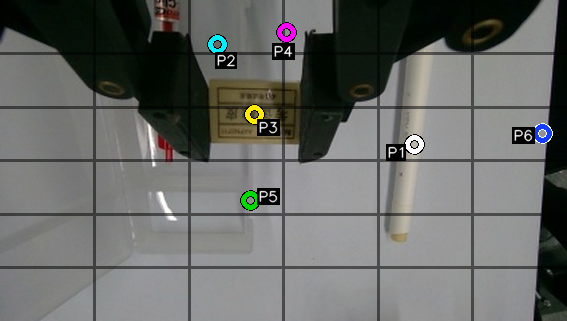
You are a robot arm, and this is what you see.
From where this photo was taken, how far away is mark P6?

18.0 cm

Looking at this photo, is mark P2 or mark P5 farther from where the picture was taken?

mark P5

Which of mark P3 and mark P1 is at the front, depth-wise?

mark P3

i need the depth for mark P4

15.5 cm

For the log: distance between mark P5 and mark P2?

9.5 cm

